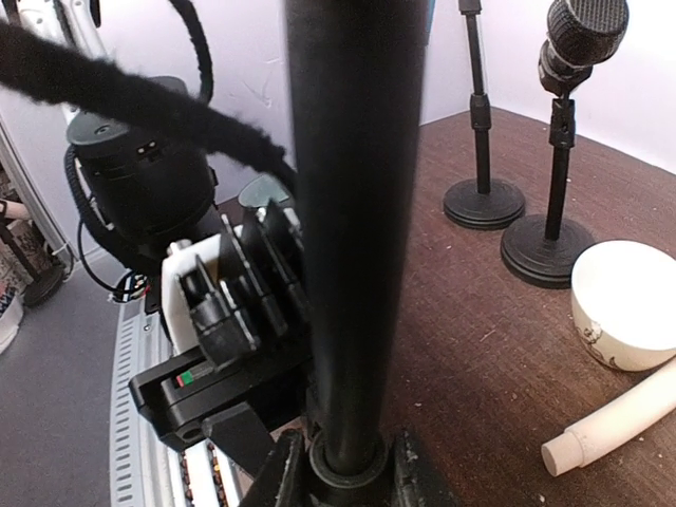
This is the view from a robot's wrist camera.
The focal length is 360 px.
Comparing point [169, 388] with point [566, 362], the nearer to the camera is point [169, 388].
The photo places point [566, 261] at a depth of 30.7 cm.
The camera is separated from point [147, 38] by 49.3 cm.
